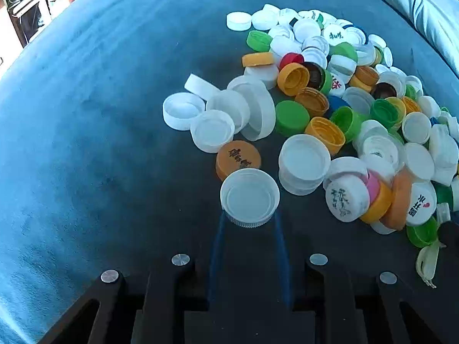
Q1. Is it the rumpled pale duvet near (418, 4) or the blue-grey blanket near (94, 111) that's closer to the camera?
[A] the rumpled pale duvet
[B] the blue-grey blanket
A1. [B]

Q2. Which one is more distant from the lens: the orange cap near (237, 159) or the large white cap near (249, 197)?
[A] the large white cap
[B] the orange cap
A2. [B]

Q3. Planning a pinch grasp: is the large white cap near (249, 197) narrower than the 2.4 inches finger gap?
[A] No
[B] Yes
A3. [B]

